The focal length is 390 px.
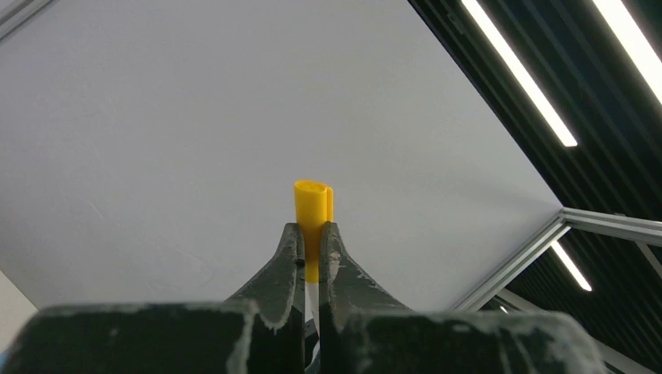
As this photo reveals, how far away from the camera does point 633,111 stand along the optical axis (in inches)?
79.31

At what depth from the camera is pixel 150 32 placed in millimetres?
741

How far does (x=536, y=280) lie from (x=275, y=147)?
4613 millimetres

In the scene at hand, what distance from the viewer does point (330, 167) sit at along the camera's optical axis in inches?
31.73

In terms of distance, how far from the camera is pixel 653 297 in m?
3.081

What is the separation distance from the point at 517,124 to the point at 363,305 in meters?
3.106

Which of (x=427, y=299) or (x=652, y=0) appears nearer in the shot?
(x=427, y=299)

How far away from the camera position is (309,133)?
2.611 feet

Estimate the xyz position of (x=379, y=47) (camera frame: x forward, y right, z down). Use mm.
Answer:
(805, 100, -291)

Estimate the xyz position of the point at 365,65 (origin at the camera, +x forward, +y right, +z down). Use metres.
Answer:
(0.803, 0.072, -0.253)

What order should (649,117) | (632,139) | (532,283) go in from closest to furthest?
(649,117) → (632,139) → (532,283)

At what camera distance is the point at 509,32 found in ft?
7.662

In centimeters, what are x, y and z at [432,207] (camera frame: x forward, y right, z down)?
(84.2, 21.7, 4.3)

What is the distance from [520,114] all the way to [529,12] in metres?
0.826

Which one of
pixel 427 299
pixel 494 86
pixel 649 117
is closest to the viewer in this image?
pixel 427 299

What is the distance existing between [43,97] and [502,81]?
2650mm

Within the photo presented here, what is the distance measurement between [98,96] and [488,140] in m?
0.811

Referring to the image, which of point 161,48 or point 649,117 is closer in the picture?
point 161,48

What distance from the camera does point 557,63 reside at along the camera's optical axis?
219.9 centimetres

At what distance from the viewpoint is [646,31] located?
1.655 metres

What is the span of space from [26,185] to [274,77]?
529 millimetres

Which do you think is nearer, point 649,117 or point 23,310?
point 23,310

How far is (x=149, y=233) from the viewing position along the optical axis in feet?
2.508
